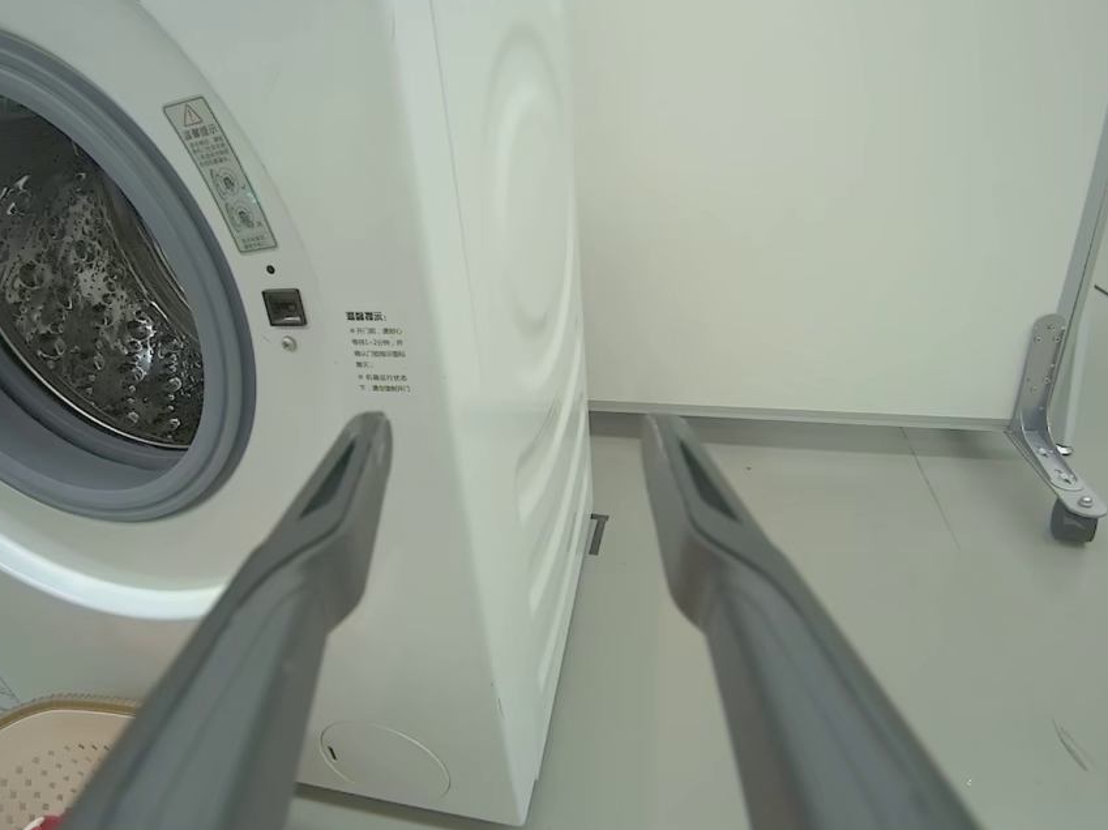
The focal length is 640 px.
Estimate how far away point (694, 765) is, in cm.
55.9
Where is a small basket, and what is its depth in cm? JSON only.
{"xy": [29, 754], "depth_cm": 52.5}
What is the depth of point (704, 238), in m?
0.838
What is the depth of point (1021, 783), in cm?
50.0
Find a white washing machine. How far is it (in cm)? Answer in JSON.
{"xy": [140, 150], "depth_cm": 32.5}
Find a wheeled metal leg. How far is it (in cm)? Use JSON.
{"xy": [1079, 509], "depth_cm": 69.7}
